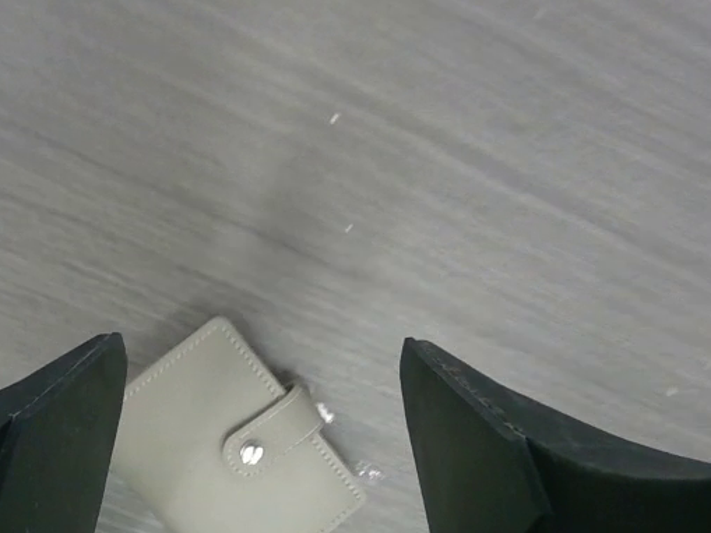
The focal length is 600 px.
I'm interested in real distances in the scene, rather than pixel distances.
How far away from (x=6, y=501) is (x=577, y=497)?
73mm

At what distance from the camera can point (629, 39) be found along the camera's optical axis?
275 mm

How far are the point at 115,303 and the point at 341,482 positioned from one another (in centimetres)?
12.0

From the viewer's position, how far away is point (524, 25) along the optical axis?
0.263 m

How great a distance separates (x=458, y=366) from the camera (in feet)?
0.431

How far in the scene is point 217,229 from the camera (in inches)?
9.67

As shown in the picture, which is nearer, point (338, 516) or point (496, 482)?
point (496, 482)

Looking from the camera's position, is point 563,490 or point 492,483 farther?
point 492,483

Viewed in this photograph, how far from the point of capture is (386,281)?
0.265 meters

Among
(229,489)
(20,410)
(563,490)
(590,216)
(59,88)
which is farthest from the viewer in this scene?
(590,216)

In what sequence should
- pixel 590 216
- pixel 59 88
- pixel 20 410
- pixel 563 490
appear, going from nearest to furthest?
pixel 563 490 → pixel 20 410 → pixel 59 88 → pixel 590 216

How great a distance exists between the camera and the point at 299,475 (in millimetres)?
247

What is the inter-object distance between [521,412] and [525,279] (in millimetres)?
185

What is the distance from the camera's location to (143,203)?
0.237 m

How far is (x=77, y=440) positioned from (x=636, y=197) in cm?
25.9

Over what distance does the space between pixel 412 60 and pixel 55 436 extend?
20.9 cm

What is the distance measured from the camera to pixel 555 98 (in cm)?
27.1

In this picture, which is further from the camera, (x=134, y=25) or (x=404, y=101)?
(x=404, y=101)

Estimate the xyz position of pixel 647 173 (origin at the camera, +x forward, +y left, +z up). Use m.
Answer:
(0.286, -0.127, 0.041)

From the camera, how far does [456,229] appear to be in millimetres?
269

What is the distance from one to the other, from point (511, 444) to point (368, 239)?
0.586 feet

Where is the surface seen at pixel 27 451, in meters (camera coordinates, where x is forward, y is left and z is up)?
(0.083, 0.049, -0.028)

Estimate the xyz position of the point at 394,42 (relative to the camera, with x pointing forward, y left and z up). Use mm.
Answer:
(252, -15, 91)
